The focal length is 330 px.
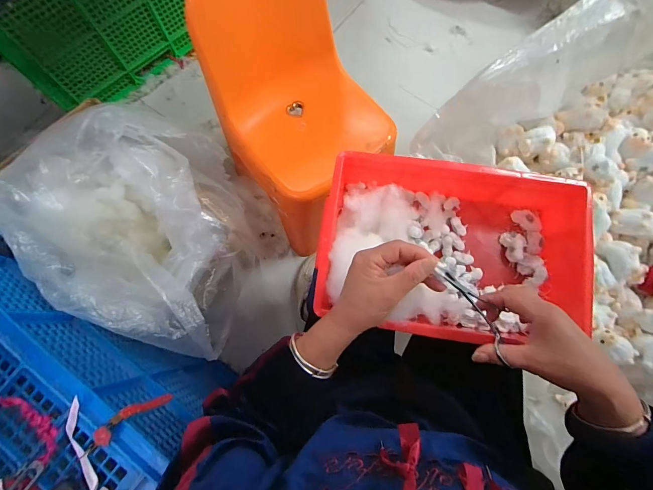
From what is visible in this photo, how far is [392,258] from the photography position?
0.353 meters

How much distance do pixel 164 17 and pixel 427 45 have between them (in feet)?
2.981

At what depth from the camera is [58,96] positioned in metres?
0.987

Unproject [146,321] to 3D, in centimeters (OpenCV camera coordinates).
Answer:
(-32.1, 13.6, 58.2)

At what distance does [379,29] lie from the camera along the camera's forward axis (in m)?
1.246

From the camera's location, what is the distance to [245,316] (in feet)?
3.143

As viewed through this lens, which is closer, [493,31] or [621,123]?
[621,123]

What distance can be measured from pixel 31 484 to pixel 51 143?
60.0 cm

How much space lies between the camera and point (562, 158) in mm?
874

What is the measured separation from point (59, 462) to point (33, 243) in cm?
35.2

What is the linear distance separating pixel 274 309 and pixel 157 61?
94.2 centimetres

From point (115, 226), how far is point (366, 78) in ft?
3.663

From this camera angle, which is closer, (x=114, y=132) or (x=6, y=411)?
(x=6, y=411)

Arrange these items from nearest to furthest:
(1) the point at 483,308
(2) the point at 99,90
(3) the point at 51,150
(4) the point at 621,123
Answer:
(1) the point at 483,308 → (3) the point at 51,150 → (4) the point at 621,123 → (2) the point at 99,90

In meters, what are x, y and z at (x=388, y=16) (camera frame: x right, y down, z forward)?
(0.229, -0.848, 1.212)

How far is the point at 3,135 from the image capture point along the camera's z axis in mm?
1111

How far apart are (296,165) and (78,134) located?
45.5 cm

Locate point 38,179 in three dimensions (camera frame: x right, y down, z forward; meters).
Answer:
(-0.550, -0.124, 0.624)

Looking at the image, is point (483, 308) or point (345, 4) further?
point (345, 4)

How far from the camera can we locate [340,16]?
127.8 centimetres

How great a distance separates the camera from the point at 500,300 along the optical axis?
1.230 feet

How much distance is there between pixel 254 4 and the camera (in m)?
0.629

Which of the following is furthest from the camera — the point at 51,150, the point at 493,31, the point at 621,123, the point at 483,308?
the point at 493,31
